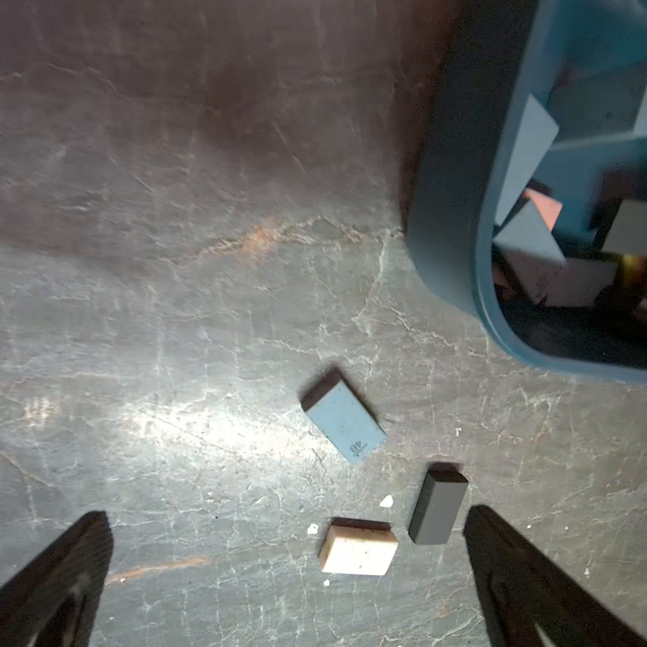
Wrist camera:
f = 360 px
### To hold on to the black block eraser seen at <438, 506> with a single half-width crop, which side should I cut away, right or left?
left

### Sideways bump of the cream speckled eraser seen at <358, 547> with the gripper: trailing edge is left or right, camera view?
left

